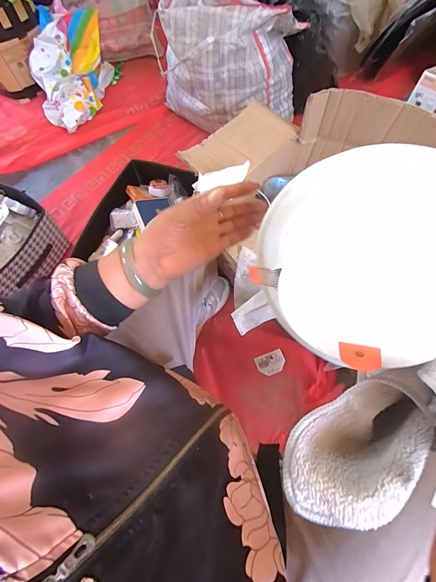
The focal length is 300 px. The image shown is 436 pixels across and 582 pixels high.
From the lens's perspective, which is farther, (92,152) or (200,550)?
(92,152)

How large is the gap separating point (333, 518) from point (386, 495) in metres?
0.035

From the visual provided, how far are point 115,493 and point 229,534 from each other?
94 mm

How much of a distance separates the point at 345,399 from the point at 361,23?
1659mm

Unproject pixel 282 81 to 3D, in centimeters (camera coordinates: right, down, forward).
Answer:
(22.5, -74.7, 96.5)

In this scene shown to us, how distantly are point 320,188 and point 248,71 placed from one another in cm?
86.5

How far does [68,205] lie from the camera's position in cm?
107.6

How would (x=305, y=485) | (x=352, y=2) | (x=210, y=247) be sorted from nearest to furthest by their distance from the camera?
(x=305, y=485) < (x=210, y=247) < (x=352, y=2)

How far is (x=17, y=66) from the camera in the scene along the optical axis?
1.200 m

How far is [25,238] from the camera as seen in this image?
809 mm

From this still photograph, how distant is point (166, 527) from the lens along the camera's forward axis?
0.734ft

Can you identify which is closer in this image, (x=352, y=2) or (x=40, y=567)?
(x=40, y=567)

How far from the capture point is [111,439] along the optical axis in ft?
0.804

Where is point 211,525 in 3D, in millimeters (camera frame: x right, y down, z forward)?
(-6, 166, 245)

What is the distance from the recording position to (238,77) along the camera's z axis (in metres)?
0.881

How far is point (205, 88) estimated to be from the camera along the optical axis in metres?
0.908

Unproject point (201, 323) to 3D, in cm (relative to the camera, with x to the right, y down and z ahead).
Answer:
(-4.8, 7.8, 82.3)

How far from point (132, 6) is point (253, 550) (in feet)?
6.396

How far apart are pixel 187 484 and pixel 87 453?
81mm

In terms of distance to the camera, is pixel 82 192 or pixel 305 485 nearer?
pixel 305 485

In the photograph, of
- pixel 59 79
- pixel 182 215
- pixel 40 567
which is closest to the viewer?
pixel 40 567

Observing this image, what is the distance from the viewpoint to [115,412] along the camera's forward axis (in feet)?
0.851

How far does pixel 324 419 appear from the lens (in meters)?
0.228
